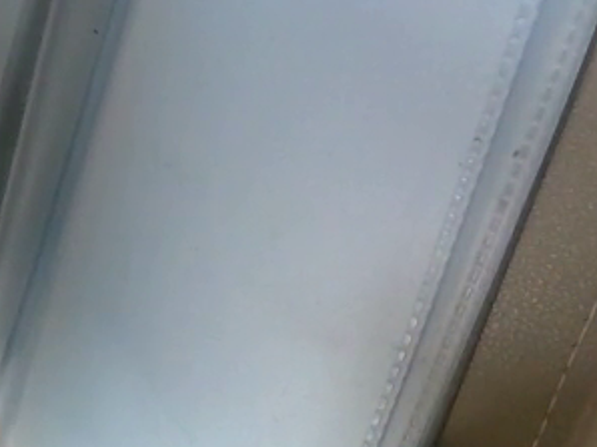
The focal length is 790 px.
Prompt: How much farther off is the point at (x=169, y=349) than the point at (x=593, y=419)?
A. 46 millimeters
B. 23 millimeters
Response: B. 23 millimeters

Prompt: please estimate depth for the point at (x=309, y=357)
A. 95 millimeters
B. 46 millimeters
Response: A. 95 millimeters

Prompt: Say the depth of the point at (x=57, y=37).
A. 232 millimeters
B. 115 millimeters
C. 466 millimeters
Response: B. 115 millimeters

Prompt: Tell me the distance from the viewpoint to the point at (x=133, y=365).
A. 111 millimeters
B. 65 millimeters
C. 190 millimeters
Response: A. 111 millimeters

